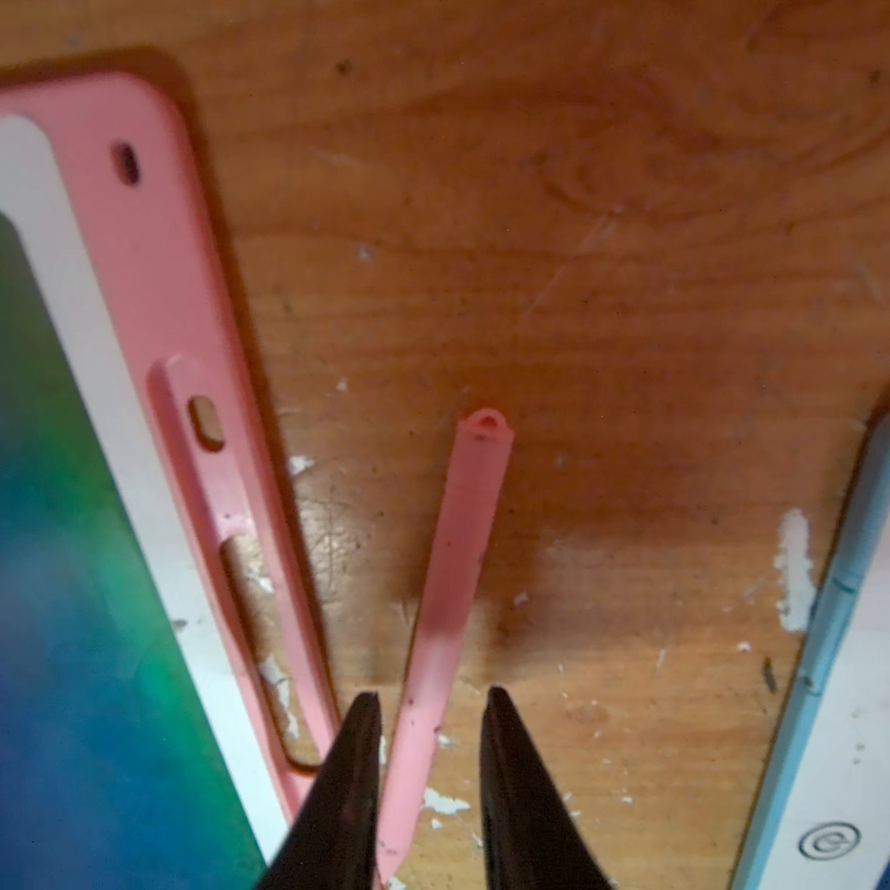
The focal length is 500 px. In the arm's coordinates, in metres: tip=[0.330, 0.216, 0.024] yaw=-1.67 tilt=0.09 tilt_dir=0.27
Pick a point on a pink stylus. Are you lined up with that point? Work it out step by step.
Pink stylus: at (484, 437)
Where the gripper would land: (439, 722)
Error right in the picture: about 0.007 m
Error up in the picture: about 0.053 m
Picture right, in the arm's axes = (cos(yaw), sin(yaw)) = (cos(-1.67), sin(-1.67)) = (-0.099, -0.995)
Picture up, in the arm's axes = (-sin(yaw), cos(yaw)) = (0.995, -0.099)
Move = error right * picture right + error up * picture up = 0.007 * (-0.099, -0.995) + 0.053 * (0.995, -0.099) = (0.052, -0.012) m
Goal = tip + move = (0.330, 0.216) + (0.052, -0.012) = (0.382, 0.204) m
Distance to move = sqrt(0.052^2 + (-0.012)^2) = 0.053 m
Lined up (within 0.02 m)? 0.053 >= 0.02, so no
